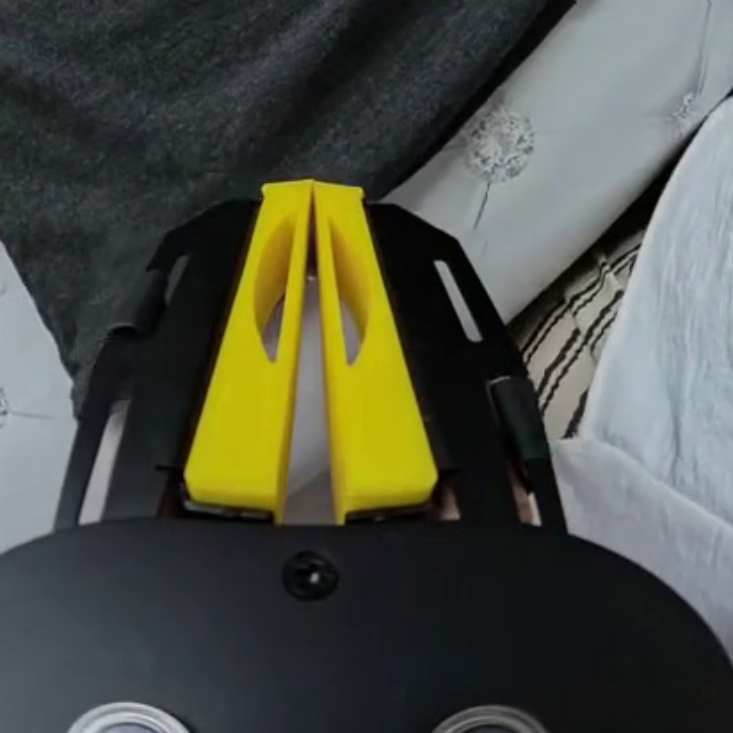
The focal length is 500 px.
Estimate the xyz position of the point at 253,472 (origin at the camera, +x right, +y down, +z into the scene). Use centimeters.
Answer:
(-1.5, 1.5, 7.1)

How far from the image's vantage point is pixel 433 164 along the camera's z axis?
195 mm

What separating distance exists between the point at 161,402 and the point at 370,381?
3.3cm

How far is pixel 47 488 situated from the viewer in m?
0.24

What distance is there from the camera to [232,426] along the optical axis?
0.07m

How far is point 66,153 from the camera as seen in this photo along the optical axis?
0.19 m

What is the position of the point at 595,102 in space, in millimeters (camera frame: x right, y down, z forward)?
(107, -110, 190)

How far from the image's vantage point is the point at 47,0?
0.16 m

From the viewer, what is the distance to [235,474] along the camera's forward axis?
0.231 ft

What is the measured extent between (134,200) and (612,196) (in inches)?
8.67

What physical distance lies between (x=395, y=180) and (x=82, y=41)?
16.0cm

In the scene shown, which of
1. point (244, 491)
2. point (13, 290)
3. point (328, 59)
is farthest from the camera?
point (13, 290)

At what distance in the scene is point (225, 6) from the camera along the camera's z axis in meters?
0.17

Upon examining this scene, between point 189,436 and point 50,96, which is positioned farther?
point 50,96

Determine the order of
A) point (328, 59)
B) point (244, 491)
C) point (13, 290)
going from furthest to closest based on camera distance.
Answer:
1. point (13, 290)
2. point (328, 59)
3. point (244, 491)

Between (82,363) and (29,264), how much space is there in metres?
0.05

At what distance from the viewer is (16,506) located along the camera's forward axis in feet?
0.81

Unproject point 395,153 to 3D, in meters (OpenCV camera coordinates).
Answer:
(0.013, -0.084, 0.188)

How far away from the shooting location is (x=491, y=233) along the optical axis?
0.21 m

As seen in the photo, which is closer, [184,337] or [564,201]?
[184,337]

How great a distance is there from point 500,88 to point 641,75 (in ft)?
0.25

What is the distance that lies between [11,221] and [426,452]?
22.6cm

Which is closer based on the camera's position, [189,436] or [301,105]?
[189,436]
